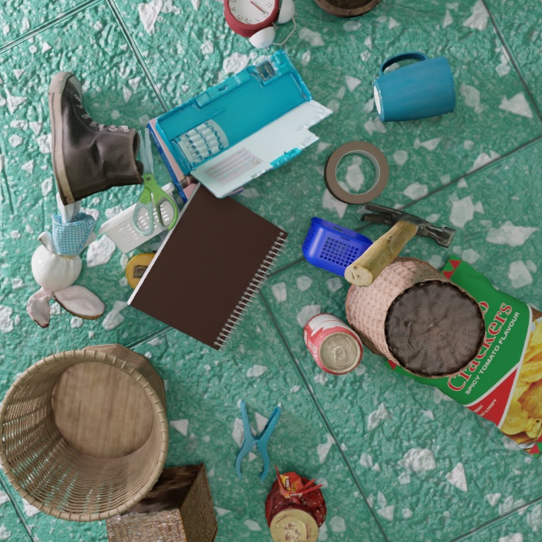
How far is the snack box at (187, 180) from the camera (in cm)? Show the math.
Opposite edges: (148, 122), (237, 193)
Actual size ≈ 17.1 cm
Size in the image = √((237 - 148)² + (193 - 122)²) = 114 px
Focal length ≈ 710 px
Depth = focal length × actual size / size in the image = 710 × 17.1 / 114 = 106.5 cm
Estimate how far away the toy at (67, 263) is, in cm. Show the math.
Opposite edges: (59, 193), (71, 313)
Actual size ≈ 17.9 cm
Size in the image = √((71 - 59)² + (313 - 193)²) = 121 px
Depth = focal length × actual size / size in the image = 710 × 17.9 / 121 = 105.0 cm
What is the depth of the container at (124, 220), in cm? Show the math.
Opposite edges: (99, 234), (174, 187)
Actual size ≈ 13.1 cm
Size in the image = √((174 - 99)² + (234 - 187)²) = 89 px
Depth = focal length × actual size / size in the image = 710 × 13.1 / 89 = 104.5 cm
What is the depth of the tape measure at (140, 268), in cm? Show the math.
Opposite edges: (153, 252), (132, 288)
Actual size ≈ 6.4 cm
Size in the image = √((153 - 132)² + (288 - 252)²) = 42 px
Depth = focal length × actual size / size in the image = 710 × 6.4 / 42 = 108.2 cm
